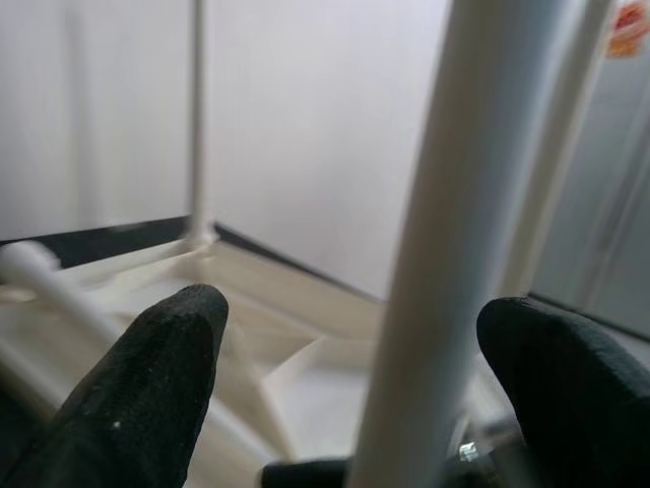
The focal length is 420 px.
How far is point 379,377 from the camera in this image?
10.4 cm

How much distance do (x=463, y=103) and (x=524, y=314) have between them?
0.045 m

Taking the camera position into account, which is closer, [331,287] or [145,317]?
[145,317]

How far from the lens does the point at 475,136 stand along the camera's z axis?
0.085m

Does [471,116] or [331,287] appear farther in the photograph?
[331,287]

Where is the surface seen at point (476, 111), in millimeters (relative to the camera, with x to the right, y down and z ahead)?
(30, -27, 85)

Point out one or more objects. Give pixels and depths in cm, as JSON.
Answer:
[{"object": "white leg", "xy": [457, 223], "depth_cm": 9.0}]

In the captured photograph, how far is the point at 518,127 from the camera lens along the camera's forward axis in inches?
3.38

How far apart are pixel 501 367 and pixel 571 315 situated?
0.019m

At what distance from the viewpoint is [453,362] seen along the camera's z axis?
9.8 cm

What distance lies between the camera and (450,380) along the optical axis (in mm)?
99

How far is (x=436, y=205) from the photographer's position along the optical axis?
3.56 inches

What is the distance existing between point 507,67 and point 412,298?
52mm

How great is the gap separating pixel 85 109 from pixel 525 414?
29.04 inches

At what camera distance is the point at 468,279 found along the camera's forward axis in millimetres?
94

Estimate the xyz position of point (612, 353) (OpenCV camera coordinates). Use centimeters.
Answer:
(4.6, 1.7, 6.7)

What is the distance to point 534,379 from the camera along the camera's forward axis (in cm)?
7.9

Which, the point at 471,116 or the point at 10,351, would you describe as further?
the point at 10,351
